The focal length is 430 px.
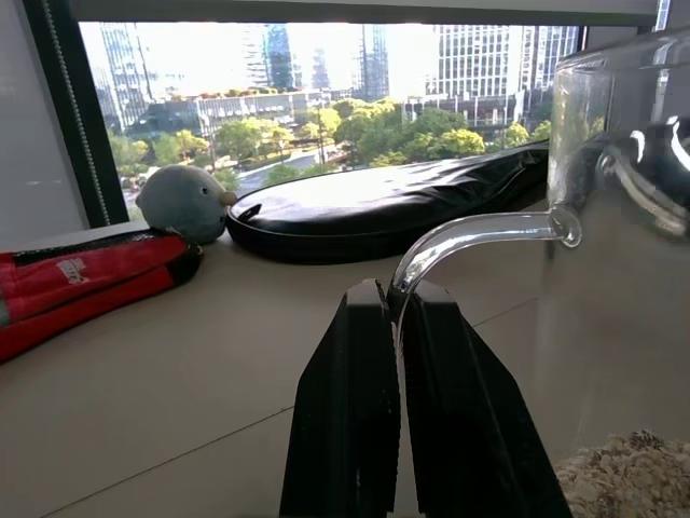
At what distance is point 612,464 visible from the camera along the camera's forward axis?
0.395 ft

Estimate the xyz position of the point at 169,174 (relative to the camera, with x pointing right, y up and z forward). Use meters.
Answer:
(-0.154, 0.069, 0.357)

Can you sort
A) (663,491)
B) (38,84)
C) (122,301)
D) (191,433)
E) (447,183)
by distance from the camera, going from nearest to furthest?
1. (663,491)
2. (191,433)
3. (122,301)
4. (447,183)
5. (38,84)

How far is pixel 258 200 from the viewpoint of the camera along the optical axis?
392 millimetres

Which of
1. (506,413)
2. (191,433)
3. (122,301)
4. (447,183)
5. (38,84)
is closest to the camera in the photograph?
(506,413)

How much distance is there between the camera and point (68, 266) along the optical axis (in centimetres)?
27.6

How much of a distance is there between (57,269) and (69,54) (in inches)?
24.29

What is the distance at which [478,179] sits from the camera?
15.22 inches

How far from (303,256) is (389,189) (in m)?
0.12

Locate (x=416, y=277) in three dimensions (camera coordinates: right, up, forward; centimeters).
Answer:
(1.3, -0.5, 8.8)

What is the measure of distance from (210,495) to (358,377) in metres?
0.09

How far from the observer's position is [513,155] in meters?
0.42

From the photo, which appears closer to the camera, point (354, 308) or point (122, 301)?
point (354, 308)

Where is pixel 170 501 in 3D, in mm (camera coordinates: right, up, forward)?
(-55, -75, 126)

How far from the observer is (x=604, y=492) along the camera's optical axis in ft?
0.37

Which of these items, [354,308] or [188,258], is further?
[188,258]

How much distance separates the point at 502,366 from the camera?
0.226 ft

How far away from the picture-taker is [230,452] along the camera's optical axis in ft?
0.47

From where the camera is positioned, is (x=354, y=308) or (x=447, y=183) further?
(x=447, y=183)

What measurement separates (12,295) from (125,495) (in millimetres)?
182

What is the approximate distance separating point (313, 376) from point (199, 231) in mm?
323

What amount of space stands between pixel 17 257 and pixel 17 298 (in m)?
0.07

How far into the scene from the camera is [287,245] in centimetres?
32.0
